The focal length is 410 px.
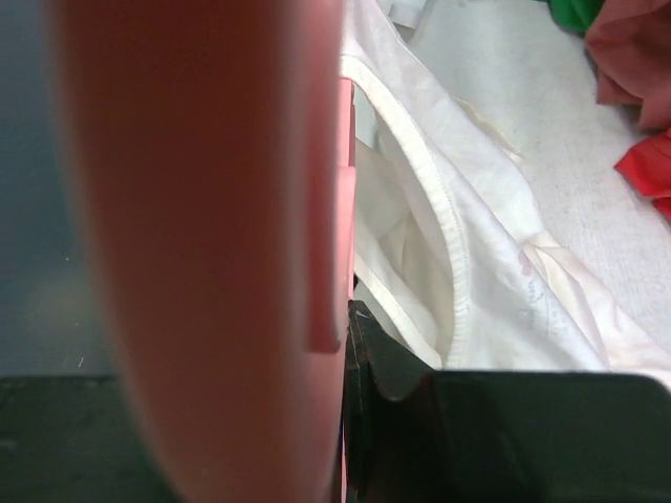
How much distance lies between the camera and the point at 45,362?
0.398 m

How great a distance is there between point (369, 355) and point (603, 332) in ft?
1.089

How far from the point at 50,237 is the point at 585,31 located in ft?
1.850

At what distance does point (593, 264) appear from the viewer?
14.18 inches

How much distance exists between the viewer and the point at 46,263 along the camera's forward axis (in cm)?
41.6

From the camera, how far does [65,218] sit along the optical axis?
0.423 meters

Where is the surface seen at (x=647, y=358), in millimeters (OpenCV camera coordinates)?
(253, 88, 328)

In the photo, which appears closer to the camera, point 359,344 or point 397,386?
point 397,386

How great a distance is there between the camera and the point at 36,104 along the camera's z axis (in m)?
0.452

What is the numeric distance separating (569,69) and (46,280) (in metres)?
0.557

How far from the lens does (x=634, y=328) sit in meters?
0.342

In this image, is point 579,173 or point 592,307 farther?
point 579,173

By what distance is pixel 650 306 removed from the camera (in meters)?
0.349

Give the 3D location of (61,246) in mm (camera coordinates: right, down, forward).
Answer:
(-278, -3, 418)

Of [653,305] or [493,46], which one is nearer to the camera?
[653,305]

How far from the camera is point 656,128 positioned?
35.6 centimetres

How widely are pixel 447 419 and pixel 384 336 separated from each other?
0.072m
